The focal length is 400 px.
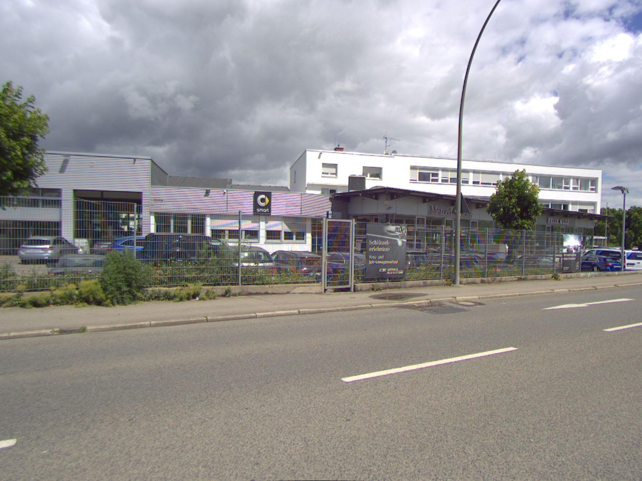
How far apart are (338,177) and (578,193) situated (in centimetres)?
3155

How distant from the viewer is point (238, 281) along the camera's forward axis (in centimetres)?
1045

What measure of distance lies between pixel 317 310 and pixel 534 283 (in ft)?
32.2

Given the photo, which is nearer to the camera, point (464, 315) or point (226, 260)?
point (464, 315)

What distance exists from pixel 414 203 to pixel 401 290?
19.5m

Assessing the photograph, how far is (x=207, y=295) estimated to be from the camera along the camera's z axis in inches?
382

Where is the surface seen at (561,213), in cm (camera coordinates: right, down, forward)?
(2757, -299, 4551)

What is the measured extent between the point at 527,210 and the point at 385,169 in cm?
2507

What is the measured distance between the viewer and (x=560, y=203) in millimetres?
50223

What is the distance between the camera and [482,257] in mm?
15572

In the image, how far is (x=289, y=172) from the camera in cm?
5253

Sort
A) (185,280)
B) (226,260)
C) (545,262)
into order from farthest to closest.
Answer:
1. (545,262)
2. (226,260)
3. (185,280)

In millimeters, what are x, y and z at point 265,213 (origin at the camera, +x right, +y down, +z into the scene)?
(-4041, -1922, 28639)

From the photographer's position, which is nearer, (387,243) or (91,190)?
(387,243)

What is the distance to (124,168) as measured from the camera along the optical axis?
2637 cm

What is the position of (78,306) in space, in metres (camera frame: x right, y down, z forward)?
(-4.85, 1.27, 7.87)

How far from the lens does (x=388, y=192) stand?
28666 mm

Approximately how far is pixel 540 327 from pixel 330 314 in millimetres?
3920

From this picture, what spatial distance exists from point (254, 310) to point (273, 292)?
7.98 feet

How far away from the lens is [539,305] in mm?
9783

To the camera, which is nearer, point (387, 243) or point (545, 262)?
point (387, 243)

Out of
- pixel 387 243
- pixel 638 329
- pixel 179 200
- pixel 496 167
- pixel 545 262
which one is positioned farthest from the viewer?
pixel 496 167

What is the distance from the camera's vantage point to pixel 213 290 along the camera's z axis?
385 inches
